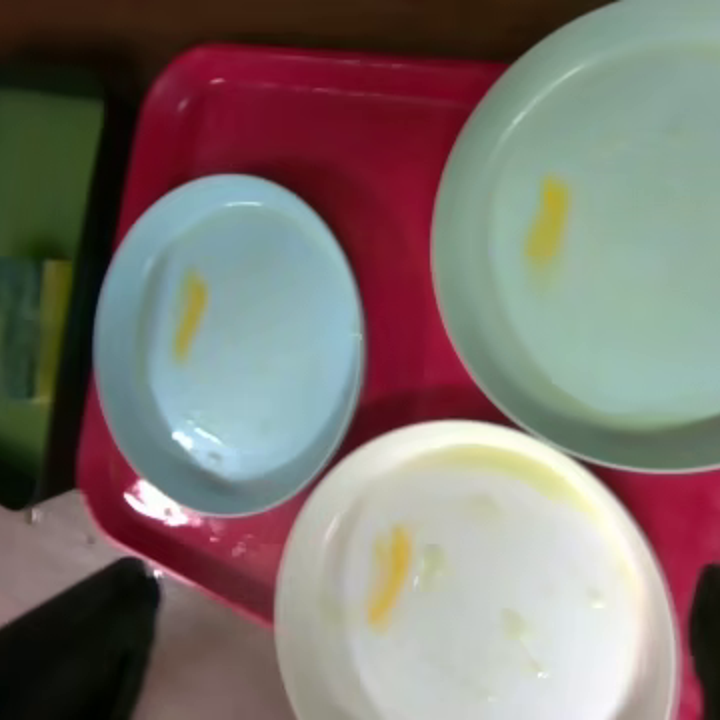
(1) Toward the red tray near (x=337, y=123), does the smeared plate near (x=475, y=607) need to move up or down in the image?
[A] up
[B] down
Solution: A
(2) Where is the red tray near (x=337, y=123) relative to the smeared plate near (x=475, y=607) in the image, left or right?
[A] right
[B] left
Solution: B
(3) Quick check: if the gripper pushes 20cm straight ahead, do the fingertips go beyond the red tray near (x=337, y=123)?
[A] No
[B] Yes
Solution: A
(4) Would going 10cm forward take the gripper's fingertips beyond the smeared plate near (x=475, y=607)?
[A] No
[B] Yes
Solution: A
